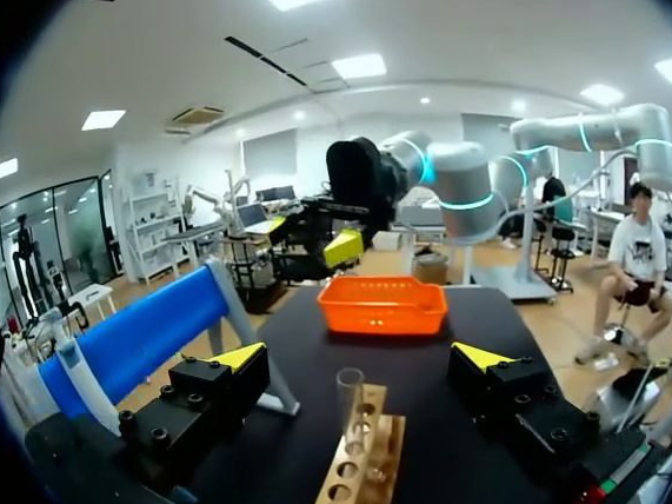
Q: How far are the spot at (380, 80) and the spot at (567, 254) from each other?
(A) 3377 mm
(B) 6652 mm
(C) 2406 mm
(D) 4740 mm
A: (A) 3377 mm
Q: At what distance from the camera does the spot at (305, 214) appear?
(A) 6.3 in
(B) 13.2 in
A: (B) 13.2 in
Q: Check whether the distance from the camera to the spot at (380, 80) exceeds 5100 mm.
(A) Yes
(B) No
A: (B) No
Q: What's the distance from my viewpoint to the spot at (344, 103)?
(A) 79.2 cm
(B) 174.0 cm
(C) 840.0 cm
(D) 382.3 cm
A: (D) 382.3 cm
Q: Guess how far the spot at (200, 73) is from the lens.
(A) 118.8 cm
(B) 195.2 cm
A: (B) 195.2 cm
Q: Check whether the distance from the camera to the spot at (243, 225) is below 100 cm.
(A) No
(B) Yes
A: (A) No
